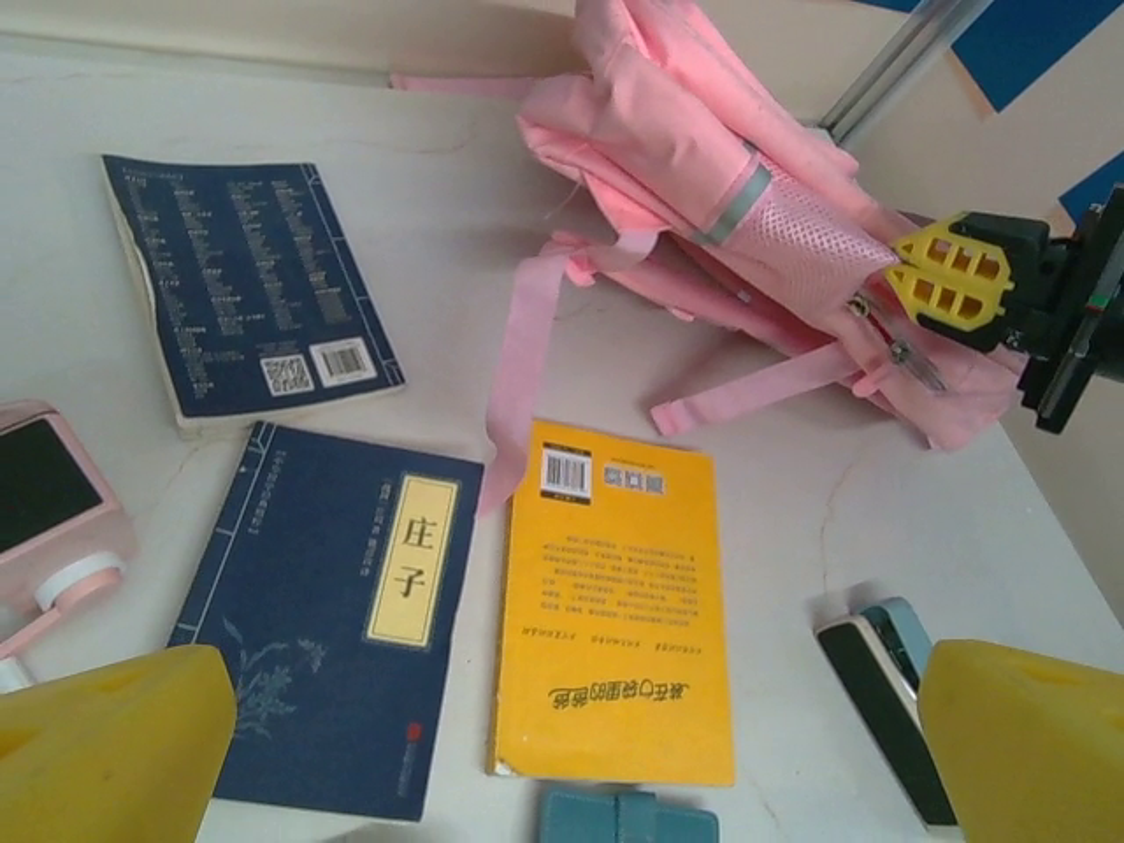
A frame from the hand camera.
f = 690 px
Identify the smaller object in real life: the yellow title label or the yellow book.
the yellow title label

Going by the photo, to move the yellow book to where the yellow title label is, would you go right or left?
left

